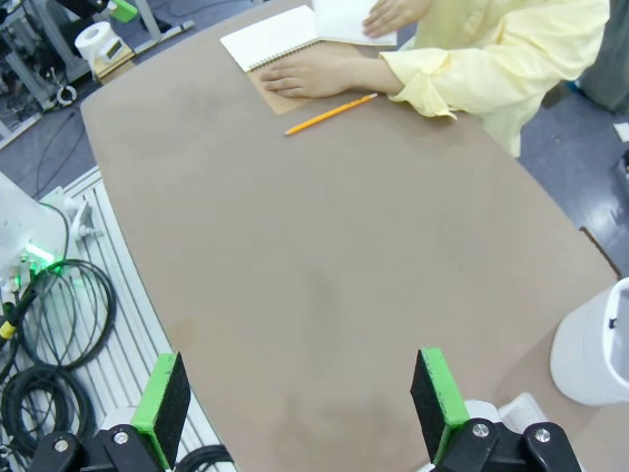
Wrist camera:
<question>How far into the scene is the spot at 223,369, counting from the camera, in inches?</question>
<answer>The spot at 223,369 sits about 19.6 inches away.</answer>
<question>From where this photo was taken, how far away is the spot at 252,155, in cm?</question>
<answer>Close to 64.2 centimeters.</answer>
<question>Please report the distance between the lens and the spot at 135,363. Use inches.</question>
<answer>Close to 25.6 inches.</answer>
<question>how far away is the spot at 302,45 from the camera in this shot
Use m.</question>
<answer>About 0.746 meters from the camera.</answer>
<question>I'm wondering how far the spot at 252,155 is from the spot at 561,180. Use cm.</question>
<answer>Around 158.3 centimeters, point to point.</answer>
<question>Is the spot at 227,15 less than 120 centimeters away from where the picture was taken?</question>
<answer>nope</answer>
